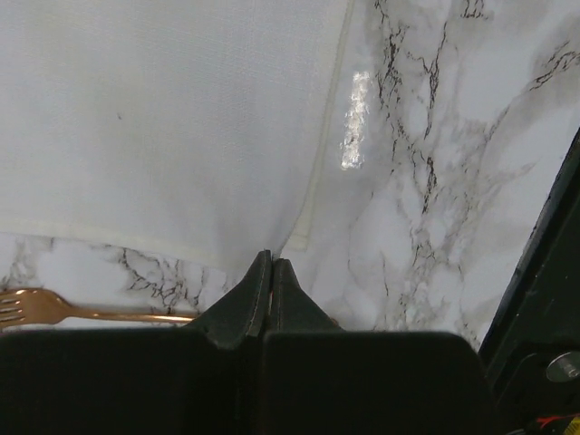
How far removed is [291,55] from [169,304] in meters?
0.145

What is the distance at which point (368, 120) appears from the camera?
0.530 ft

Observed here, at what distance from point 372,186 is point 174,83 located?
0.102m

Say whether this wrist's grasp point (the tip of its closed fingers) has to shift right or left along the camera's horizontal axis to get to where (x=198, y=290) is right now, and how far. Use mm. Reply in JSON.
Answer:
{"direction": "left", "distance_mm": 46}

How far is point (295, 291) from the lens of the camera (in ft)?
0.341

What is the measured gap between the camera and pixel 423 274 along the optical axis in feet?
0.670

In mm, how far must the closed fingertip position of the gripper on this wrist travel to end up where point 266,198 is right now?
40

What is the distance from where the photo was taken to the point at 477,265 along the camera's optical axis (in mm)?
205

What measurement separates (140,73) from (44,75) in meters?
0.038

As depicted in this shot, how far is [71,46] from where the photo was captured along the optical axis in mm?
139

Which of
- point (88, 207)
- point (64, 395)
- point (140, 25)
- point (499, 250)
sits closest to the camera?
point (64, 395)

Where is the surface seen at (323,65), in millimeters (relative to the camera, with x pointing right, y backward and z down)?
(13, -149, -66)

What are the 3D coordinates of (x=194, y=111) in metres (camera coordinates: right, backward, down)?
(-0.043, -0.153, -0.048)

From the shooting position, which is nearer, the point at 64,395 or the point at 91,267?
the point at 64,395

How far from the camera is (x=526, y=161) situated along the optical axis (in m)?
0.177

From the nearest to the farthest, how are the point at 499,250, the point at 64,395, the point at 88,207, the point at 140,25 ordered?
1. the point at 64,395
2. the point at 140,25
3. the point at 88,207
4. the point at 499,250

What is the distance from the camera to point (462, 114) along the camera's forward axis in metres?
0.163

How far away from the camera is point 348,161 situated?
0.170m

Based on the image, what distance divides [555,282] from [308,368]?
246 millimetres

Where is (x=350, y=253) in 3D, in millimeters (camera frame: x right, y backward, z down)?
(31, -194, 17)

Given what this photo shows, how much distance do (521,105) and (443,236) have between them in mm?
73

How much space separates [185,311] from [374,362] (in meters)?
0.189

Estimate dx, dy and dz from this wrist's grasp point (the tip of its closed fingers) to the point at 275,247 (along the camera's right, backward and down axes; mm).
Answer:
(-3, -39, -5)

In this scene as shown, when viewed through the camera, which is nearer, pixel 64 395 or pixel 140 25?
pixel 64 395

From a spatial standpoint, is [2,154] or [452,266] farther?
[452,266]

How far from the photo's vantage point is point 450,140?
0.169 meters

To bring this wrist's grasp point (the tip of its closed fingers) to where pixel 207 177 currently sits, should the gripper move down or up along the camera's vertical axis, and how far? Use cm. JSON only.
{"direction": "up", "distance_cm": 4.0}
